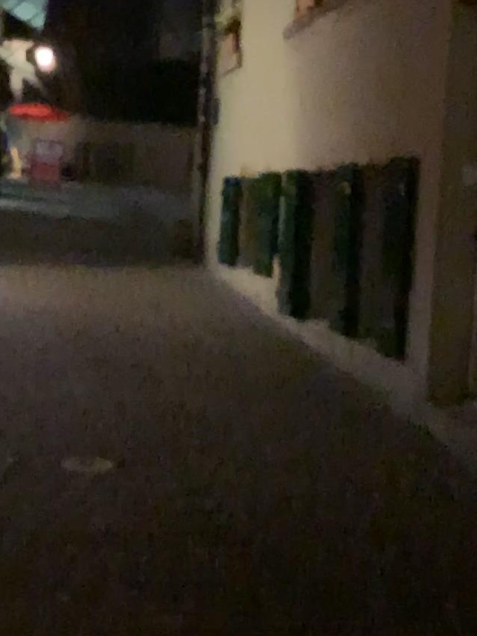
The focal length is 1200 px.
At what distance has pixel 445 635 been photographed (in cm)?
317

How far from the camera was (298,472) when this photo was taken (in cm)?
462

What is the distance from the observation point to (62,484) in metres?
4.24

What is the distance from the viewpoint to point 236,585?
3425mm
